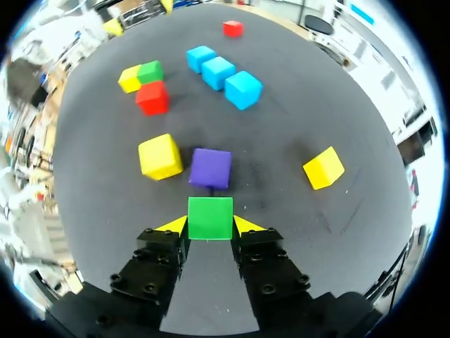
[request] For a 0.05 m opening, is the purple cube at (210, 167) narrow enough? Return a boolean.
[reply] True
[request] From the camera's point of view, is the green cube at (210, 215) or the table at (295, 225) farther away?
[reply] The table
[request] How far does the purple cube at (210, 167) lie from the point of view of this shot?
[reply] About 11.5 cm
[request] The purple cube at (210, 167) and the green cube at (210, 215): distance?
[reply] About 3.8 cm
